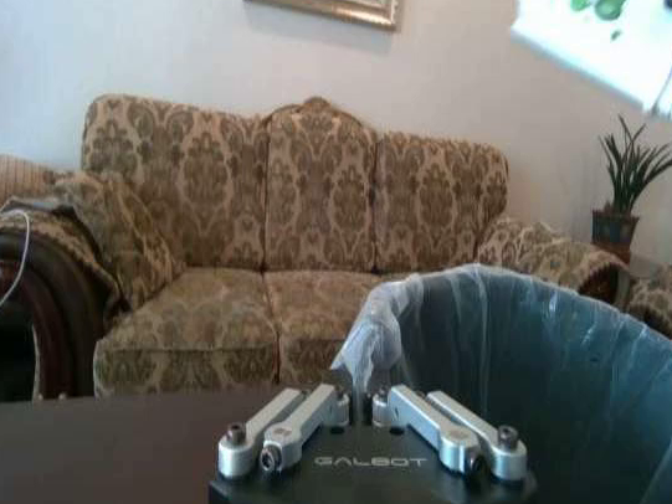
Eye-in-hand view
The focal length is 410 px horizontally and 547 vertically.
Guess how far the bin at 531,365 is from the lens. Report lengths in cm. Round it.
27 centimeters
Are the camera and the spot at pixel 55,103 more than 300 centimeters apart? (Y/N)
N
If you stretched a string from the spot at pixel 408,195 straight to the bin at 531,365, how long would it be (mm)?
1793 millimeters
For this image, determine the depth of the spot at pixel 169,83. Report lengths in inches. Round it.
78 inches
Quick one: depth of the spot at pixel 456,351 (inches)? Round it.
11 inches
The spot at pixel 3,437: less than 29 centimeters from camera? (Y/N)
N
